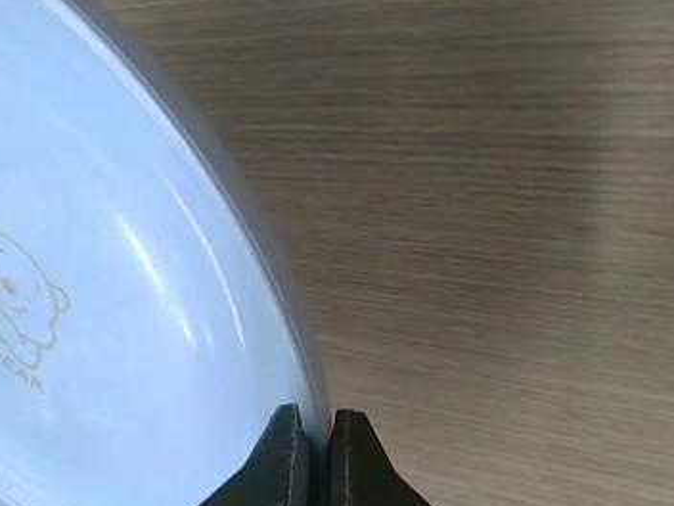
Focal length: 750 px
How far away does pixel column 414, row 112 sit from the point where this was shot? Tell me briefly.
It's 27.8 cm away.
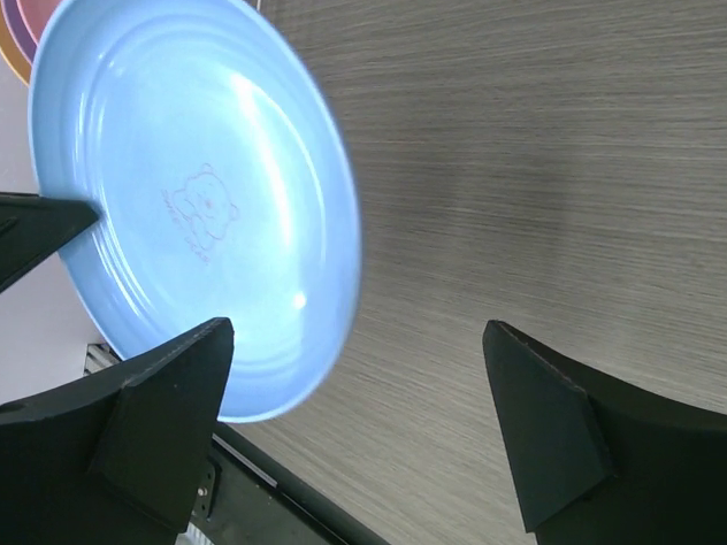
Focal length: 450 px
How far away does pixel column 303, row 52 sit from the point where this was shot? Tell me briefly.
It's 46.6 cm away.
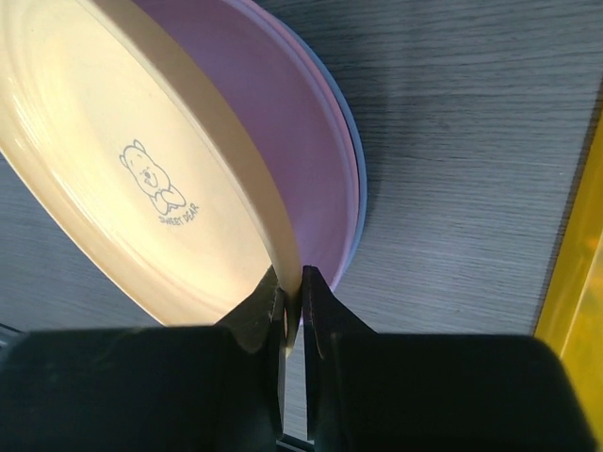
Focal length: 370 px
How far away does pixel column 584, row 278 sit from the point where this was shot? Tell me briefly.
It's 16.4 cm away.
